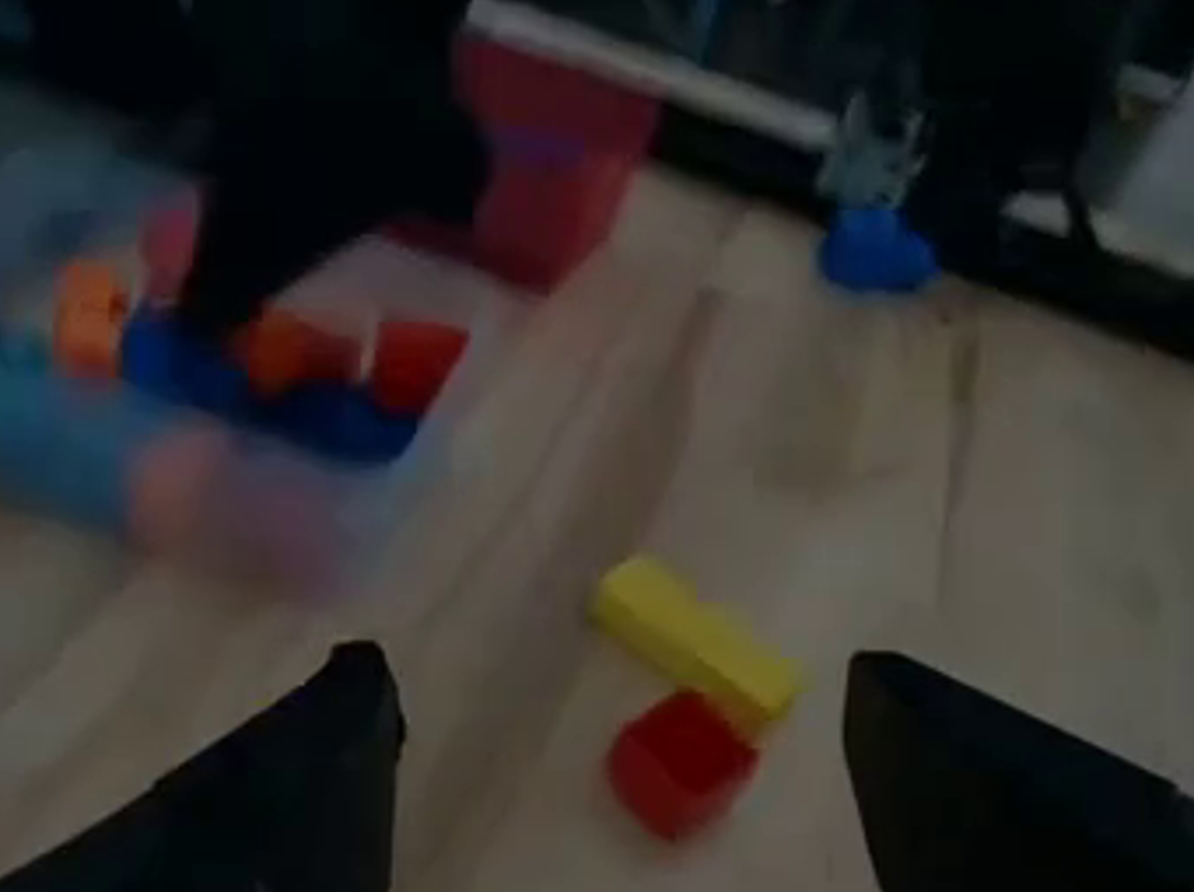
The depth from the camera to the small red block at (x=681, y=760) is 325 mm.
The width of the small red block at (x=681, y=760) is 36 mm.
